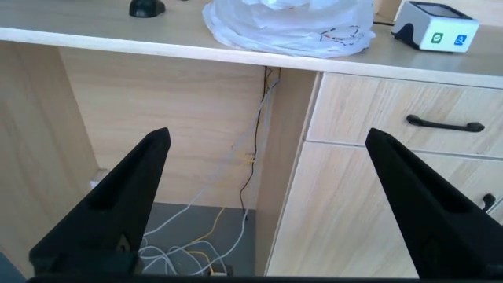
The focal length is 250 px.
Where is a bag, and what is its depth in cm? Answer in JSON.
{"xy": [291, 23], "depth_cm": 31.6}
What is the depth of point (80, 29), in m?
0.387
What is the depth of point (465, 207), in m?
0.081
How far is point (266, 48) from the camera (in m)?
0.348
